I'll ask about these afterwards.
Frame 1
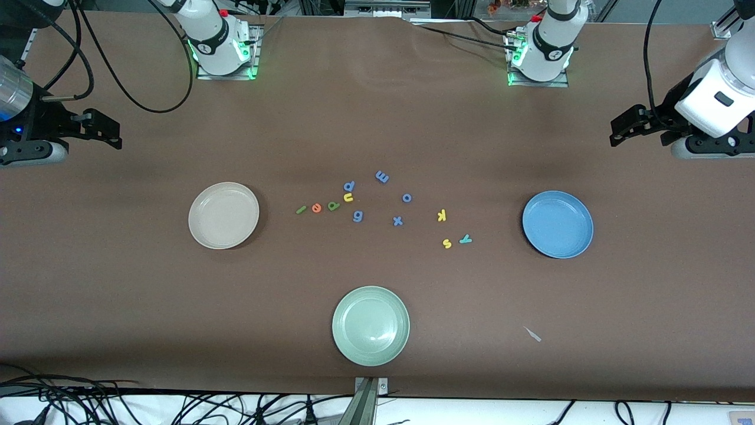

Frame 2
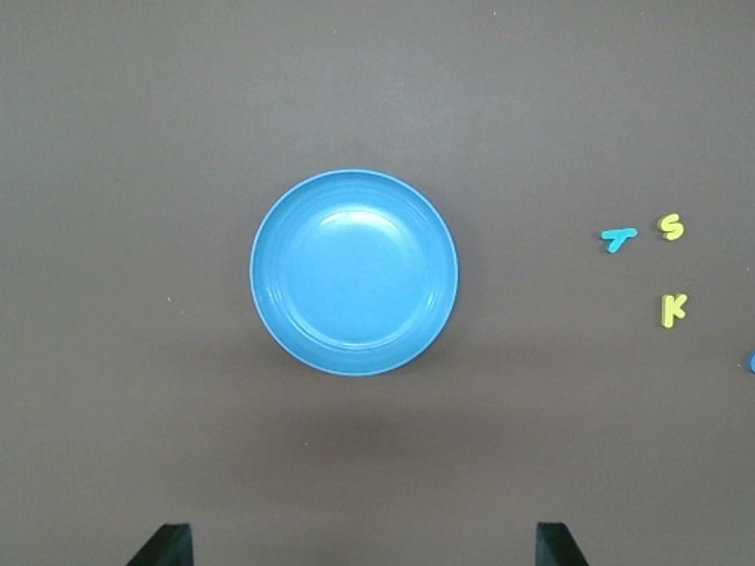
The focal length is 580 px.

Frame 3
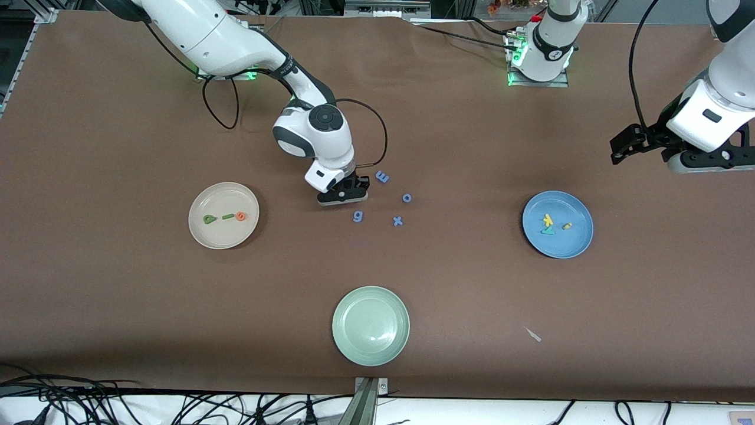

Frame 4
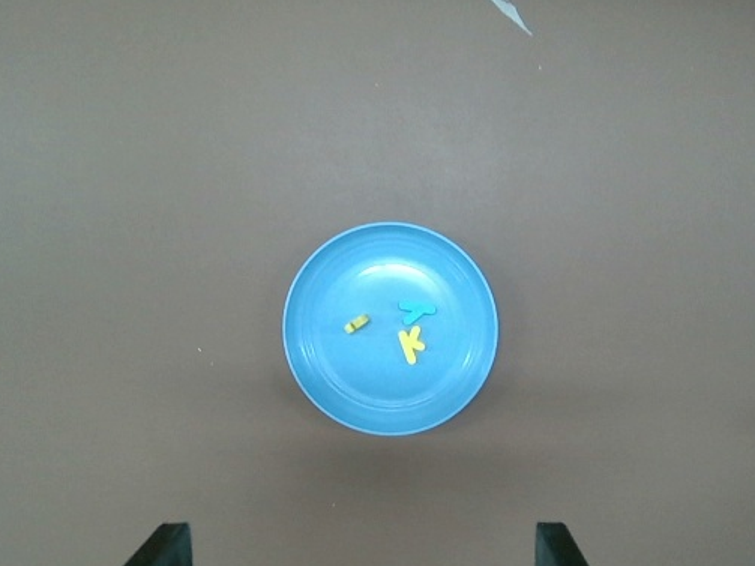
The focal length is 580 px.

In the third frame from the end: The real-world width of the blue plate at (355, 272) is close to 0.20 m.
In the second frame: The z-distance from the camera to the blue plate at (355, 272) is 0.57 m.
